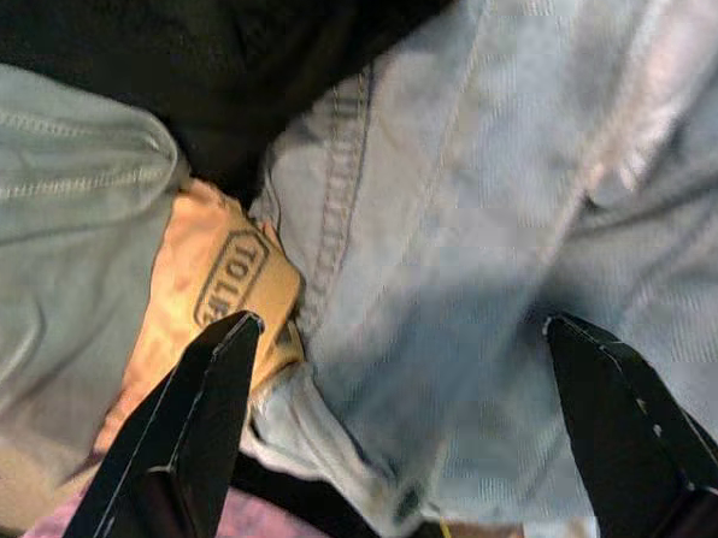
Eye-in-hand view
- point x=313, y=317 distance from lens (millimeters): 160
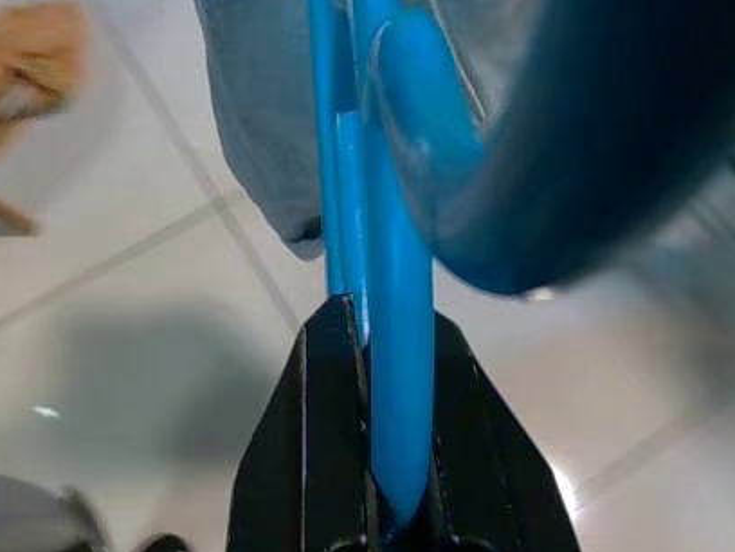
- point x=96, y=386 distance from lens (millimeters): 888
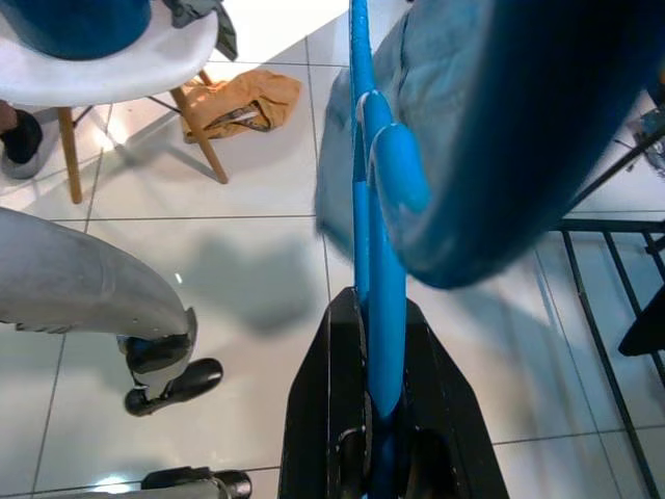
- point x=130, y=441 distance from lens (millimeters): 771
